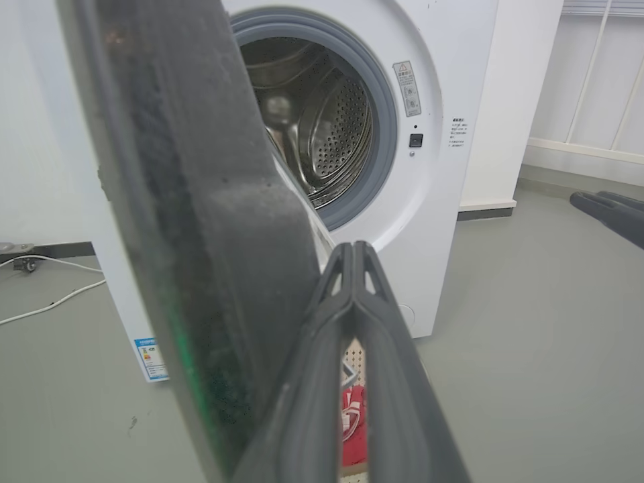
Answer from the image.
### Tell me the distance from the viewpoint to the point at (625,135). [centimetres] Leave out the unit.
143.9

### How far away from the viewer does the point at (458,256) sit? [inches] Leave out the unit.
42.8

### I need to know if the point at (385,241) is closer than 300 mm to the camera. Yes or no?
no

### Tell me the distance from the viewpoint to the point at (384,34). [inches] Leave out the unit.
17.5

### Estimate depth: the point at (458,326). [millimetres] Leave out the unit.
824

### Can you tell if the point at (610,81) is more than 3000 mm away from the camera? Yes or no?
no

